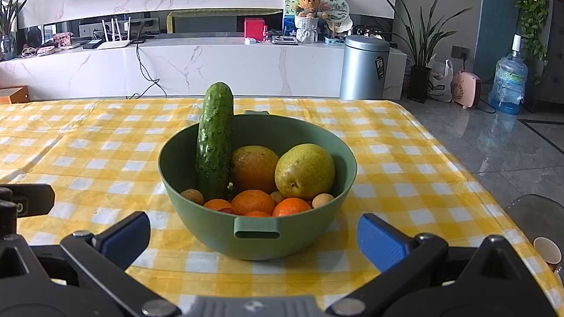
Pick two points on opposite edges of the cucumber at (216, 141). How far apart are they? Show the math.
Physical size ≈ 3.8 cm
Edges: (196, 140), (231, 142)
Size in the image = √((231 − 196)² + (142 − 140)²) = 35 px
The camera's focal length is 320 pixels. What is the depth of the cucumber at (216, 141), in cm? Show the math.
Depth = focal length × physical size / size in the image = 320 × 3.8 / 35 = 34.7 cm
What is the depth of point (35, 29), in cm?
189.0
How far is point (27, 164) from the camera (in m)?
0.42
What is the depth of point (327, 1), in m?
1.83
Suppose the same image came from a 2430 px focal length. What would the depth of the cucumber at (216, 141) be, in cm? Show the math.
Depth = focal length × physical size / size in the image = 2430 × 3.8 / 35 = 263.8 cm
